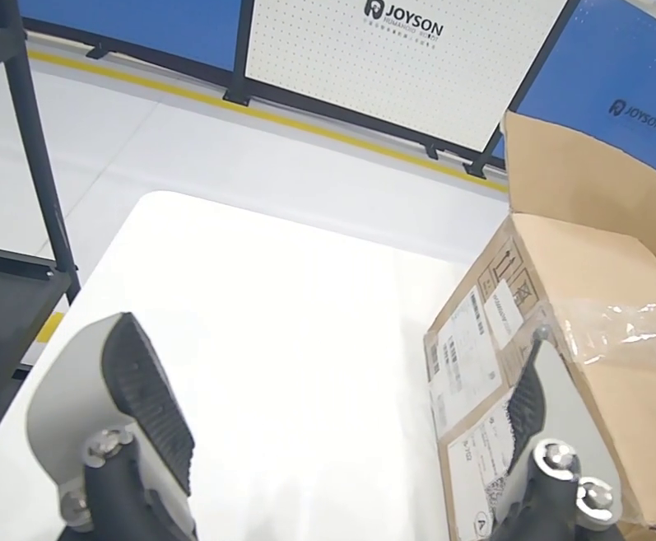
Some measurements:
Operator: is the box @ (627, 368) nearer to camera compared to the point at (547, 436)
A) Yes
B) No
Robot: B) No
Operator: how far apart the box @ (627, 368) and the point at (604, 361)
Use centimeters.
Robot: 1.7 cm
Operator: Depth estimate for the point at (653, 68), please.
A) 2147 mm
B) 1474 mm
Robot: A) 2147 mm
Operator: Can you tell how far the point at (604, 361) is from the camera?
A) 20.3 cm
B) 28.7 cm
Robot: A) 20.3 cm
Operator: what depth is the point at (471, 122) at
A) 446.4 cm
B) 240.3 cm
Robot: B) 240.3 cm
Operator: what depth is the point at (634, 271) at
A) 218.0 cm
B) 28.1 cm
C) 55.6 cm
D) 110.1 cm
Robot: B) 28.1 cm
